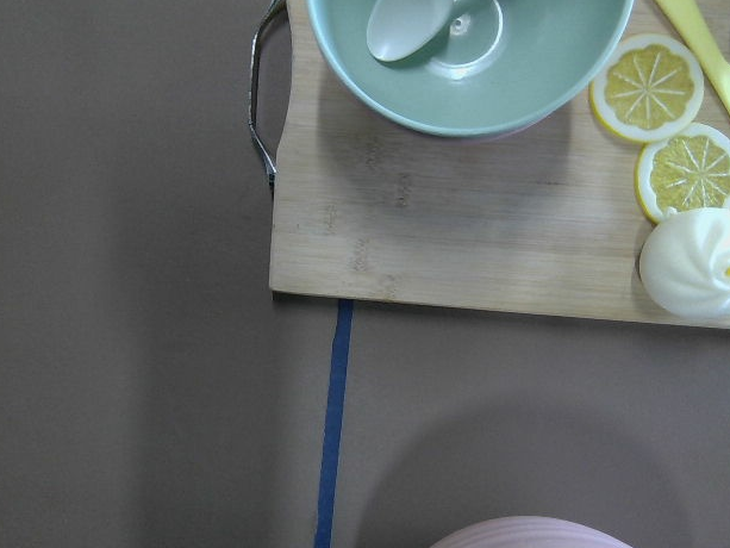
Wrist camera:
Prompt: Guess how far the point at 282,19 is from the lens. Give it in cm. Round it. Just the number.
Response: 31

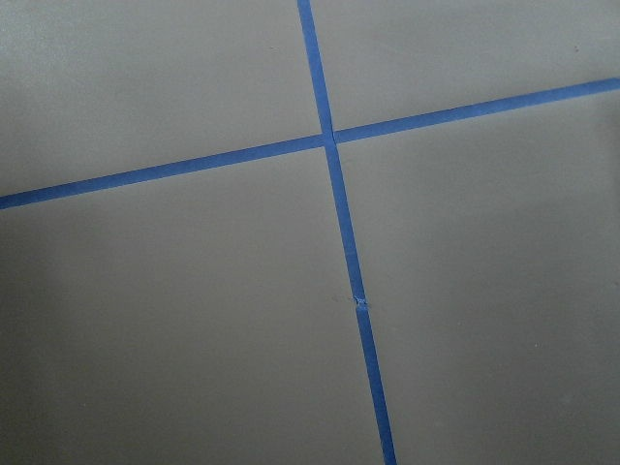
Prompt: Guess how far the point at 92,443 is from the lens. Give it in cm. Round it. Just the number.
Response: 37

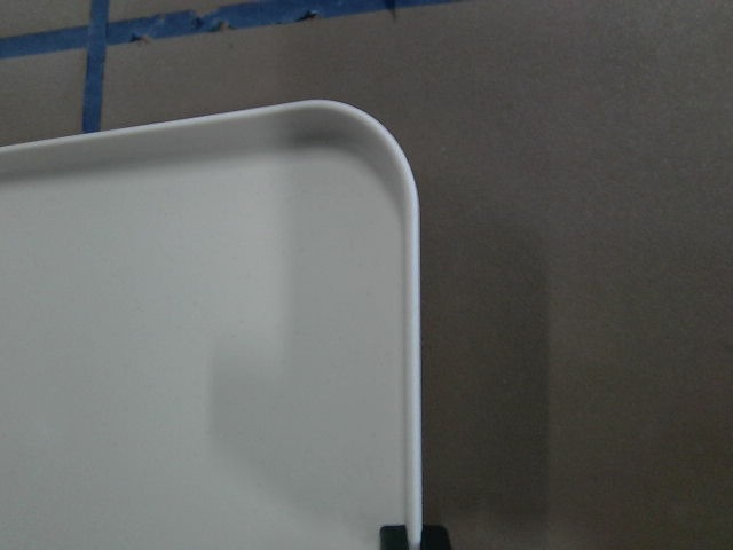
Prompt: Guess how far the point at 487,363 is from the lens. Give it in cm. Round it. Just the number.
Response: 16

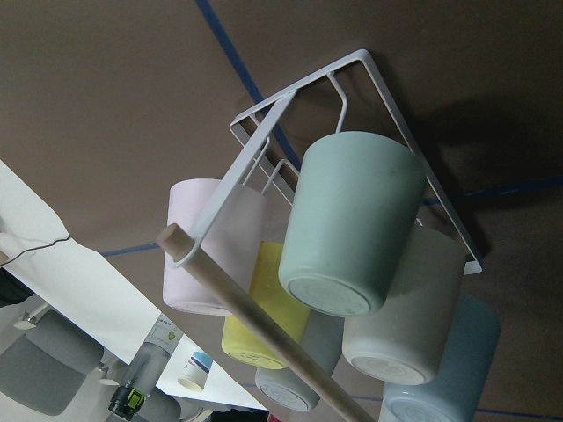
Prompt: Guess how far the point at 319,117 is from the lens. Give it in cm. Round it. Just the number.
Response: 33

